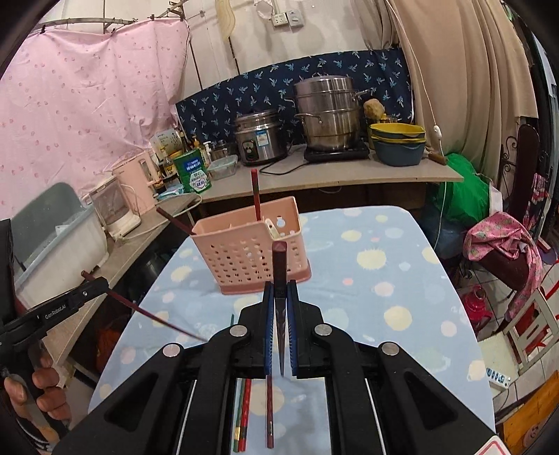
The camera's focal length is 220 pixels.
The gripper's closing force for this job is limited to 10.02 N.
Q: does the camera sit more than 60 cm from the surface at (276, 50)
(Y/N)
A: Y
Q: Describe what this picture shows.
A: A black gripper reaches over a table with a pale blue polka-dot cloth, where thin dark sticks lie near a pinkish basket, with metal pots and bowls on a counter behind.
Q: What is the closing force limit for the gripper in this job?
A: 10.02 N
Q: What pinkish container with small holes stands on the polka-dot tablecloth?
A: Basket
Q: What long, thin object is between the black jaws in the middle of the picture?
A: Stick
Q: Camera-to-chopstick at (279, 265) range?
A: 10.1 cm
